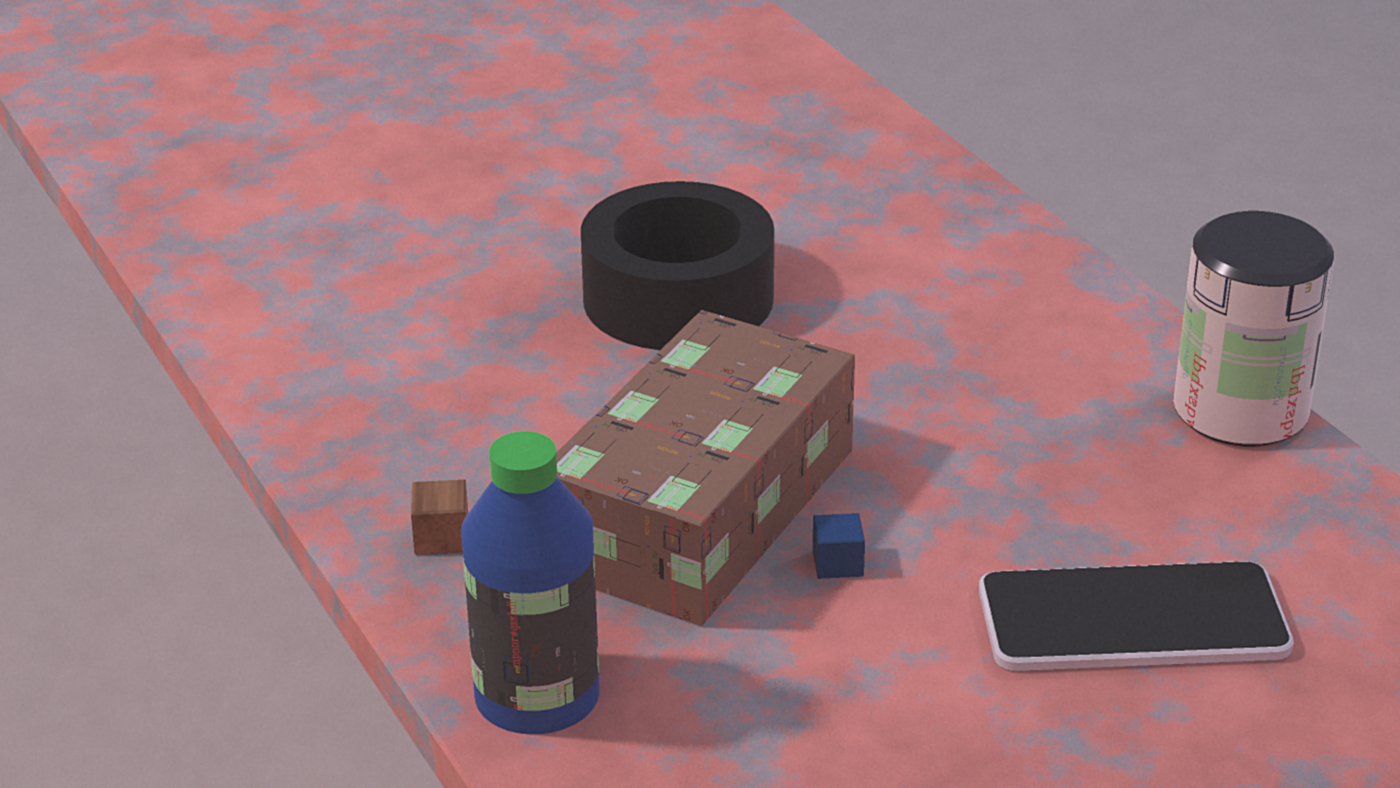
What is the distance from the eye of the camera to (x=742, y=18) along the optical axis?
1.801 metres

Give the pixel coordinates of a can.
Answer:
(1252, 327)

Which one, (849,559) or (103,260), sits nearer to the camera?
(849,559)

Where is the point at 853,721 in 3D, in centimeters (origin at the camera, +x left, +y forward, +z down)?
(-7.2, 118.0, 15.5)

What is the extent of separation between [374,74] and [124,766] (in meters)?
0.766

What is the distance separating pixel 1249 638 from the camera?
1.214m

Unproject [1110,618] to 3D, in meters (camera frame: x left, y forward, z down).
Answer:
(-0.202, 1.228, 0.110)

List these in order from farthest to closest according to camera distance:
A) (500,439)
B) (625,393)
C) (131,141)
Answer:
(131,141) > (625,393) > (500,439)

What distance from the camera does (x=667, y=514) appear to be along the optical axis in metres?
1.209

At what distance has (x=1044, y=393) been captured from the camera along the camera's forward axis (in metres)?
1.404

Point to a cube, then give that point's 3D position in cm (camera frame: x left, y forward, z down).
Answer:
(838, 545), at (-7.0, 125.6, 7.6)

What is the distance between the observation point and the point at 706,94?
1.704 metres

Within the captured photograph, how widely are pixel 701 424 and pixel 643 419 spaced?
3.0 centimetres

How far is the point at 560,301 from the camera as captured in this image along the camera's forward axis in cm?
148.8

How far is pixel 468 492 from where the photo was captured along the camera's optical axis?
133.2 cm

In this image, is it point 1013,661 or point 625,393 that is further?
point 625,393

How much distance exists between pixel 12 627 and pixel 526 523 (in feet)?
4.481

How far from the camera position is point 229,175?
161.7 cm

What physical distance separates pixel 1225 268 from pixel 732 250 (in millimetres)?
290
